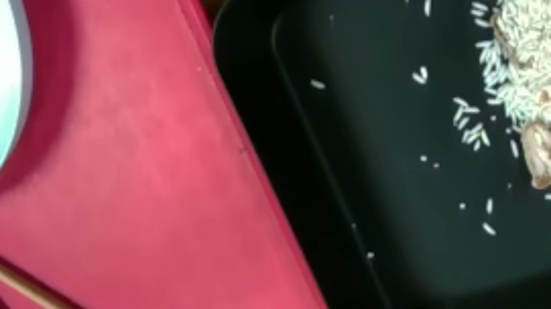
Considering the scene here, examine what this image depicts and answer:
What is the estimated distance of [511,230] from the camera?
0.27 m

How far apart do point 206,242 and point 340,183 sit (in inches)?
2.98

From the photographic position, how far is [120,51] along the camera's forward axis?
314mm

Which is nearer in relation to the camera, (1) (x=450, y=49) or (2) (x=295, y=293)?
(1) (x=450, y=49)

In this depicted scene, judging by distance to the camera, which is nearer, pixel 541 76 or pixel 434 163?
pixel 541 76

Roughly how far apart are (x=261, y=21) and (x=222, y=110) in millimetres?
49

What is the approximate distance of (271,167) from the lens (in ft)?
0.89

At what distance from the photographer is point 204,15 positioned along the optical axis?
0.29 meters

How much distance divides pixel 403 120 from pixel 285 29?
0.207ft

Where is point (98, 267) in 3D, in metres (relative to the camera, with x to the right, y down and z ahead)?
(-0.089, 0.058, 0.350)

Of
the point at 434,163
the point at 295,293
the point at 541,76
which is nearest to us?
the point at 541,76

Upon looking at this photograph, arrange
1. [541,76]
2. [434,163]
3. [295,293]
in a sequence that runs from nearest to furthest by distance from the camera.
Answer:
[541,76], [434,163], [295,293]

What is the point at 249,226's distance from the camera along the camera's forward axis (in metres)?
0.32

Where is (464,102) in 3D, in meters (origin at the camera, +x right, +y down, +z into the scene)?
(0.078, -0.021, 0.265)

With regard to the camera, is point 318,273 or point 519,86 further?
point 318,273

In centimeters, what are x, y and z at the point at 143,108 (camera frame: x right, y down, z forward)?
(-6.0, -2.1, 31.7)

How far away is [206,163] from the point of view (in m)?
0.31

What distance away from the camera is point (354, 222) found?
295mm

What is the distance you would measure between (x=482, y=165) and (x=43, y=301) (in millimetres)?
240

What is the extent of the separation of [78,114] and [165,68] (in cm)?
5.3

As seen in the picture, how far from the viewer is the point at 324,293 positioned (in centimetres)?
27.8

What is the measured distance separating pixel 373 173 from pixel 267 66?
0.07 meters

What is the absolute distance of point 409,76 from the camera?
270 millimetres
